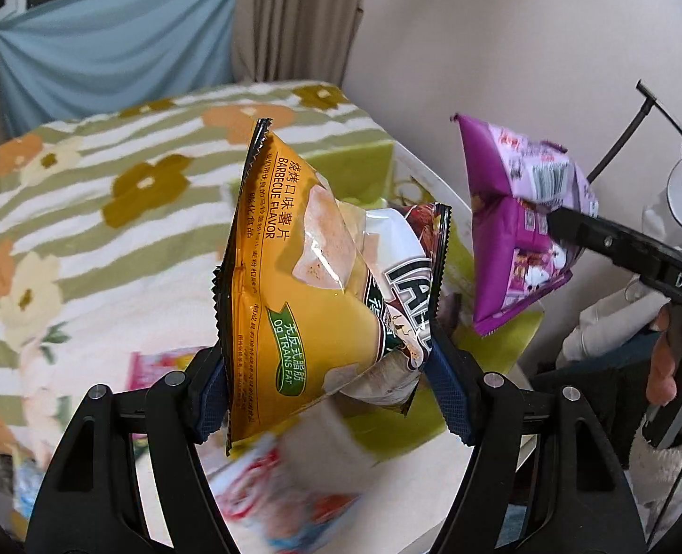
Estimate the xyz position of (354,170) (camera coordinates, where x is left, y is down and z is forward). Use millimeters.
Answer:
(-20, -152, 391)

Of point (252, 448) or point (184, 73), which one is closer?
point (252, 448)

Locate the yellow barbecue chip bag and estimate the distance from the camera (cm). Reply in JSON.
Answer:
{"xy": [288, 290], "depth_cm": 8.5}

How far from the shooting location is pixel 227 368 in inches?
3.47

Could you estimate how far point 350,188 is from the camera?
413 millimetres

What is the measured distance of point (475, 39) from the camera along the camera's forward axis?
1.988ft

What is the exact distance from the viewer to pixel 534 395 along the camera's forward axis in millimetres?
70

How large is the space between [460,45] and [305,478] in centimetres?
114.1

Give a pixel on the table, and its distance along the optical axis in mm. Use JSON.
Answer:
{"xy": [411, 490], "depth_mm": 264}

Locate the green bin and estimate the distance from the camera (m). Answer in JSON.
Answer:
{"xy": [500, 336], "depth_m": 0.285}

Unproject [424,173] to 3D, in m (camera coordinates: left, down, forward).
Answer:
(-0.116, -0.141, 0.369)

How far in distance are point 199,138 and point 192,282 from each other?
62.6cm

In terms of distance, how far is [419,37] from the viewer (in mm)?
770

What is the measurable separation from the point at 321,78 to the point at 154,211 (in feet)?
3.686

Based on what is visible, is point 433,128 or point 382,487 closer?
point 382,487

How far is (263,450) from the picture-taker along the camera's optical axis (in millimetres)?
261

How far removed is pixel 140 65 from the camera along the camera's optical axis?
29.37 inches

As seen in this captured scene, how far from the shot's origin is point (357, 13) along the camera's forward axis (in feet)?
3.005

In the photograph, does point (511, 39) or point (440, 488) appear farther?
point (511, 39)
